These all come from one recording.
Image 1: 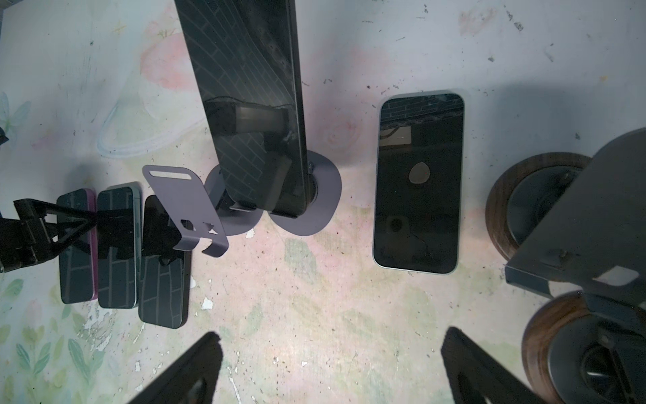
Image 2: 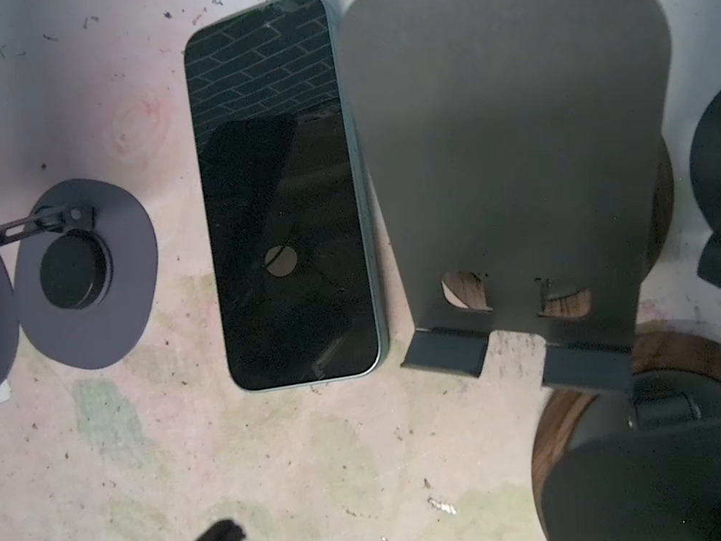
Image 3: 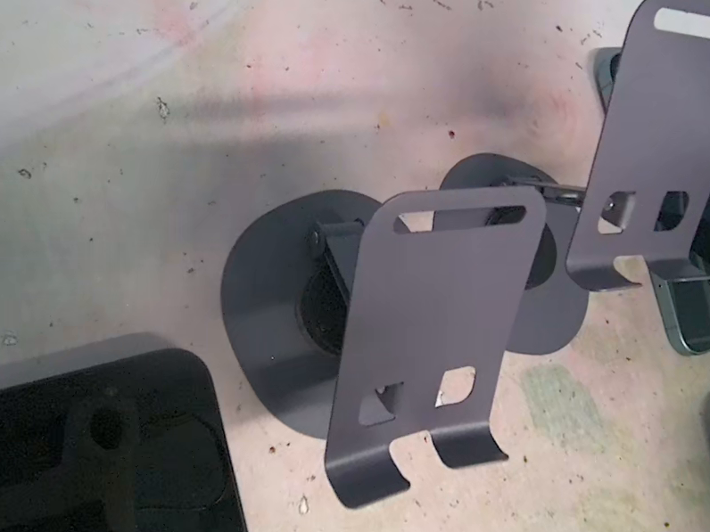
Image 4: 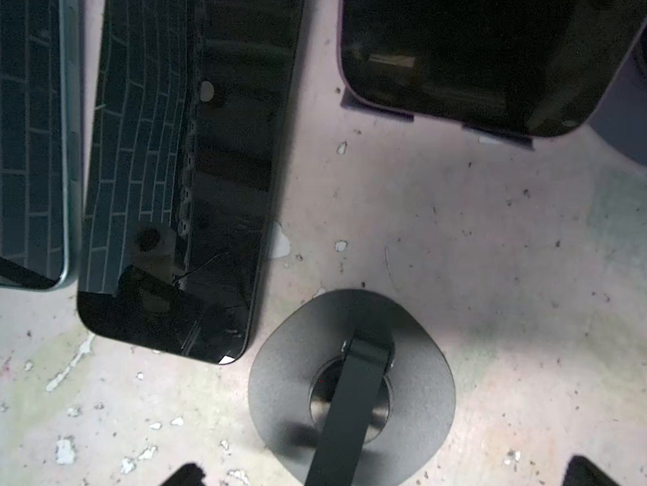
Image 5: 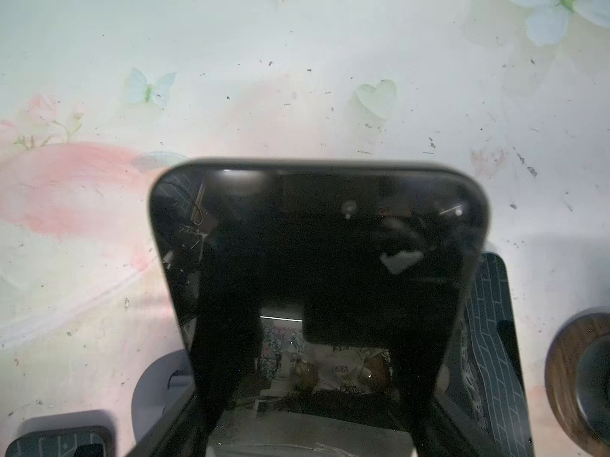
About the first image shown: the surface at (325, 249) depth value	23 centimeters.
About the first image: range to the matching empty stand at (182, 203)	20 centimeters.
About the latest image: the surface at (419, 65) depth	23 centimeters.
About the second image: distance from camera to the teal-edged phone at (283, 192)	21 centimeters.
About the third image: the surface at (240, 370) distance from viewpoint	20 centimeters.
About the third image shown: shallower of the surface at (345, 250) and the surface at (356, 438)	The surface at (356, 438).
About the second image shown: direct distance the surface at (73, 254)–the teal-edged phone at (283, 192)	11 centimeters.
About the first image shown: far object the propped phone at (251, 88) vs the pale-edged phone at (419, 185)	The pale-edged phone.
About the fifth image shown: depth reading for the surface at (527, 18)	23 centimeters.
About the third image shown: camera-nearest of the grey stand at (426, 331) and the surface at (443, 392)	The grey stand at (426, 331).
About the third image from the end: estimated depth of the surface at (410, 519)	21 centimeters.
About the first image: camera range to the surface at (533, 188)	18 centimeters.
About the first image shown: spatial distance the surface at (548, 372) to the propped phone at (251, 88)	28 centimeters.
